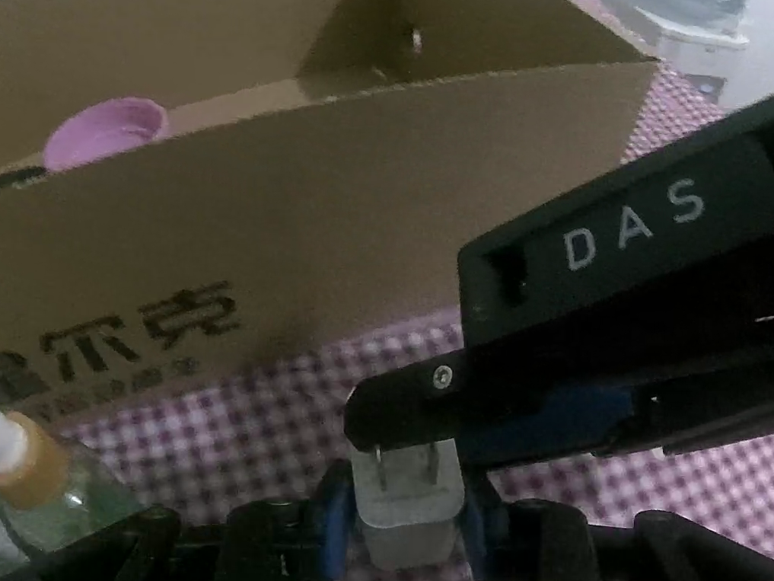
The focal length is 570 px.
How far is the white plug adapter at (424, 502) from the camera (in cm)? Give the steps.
True span ≈ 2.4 cm
Edges: (357, 510), (464, 498)
Apparent span = √((464 - 357)² + (510 - 498)²) = 108 px
Distance = focal length · true span / apparent span = 570 · 2.4 / 108 = 12.7 cm
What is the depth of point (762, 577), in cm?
6.7
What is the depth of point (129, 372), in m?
0.174
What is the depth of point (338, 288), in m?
0.189
